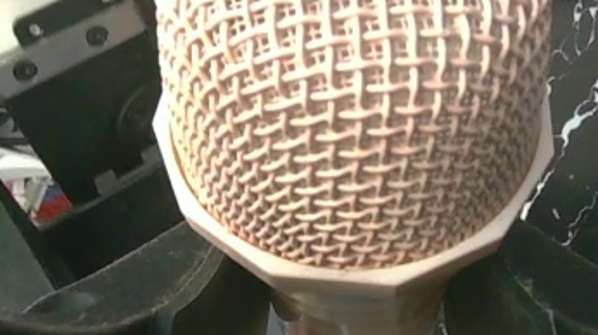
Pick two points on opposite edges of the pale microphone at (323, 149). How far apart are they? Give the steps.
Actual size ~ 5.1 cm
Edge pixels: (161, 149), (552, 149)
Apparent size = 552 - 161 = 391 px
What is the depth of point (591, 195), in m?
0.423
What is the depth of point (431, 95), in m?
0.068
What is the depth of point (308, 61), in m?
0.066
